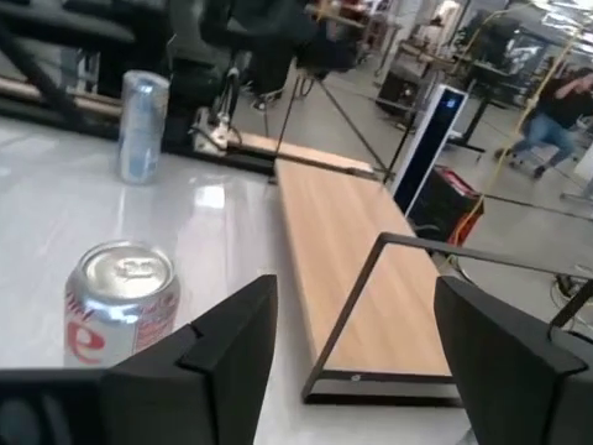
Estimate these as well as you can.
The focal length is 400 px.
[INFO] the slim blue-tabbed can at column 145, row 93 grasp width: 5.1 cm
[INFO] length (the slim blue-tabbed can at column 145, row 93): 14.5 cm
[INFO] estimated depth of the slim blue-tabbed can at column 145, row 93: 48.2 cm
[INFO] sensor-to-silver-topped can at column 122, row 283 distance: 23.3 cm
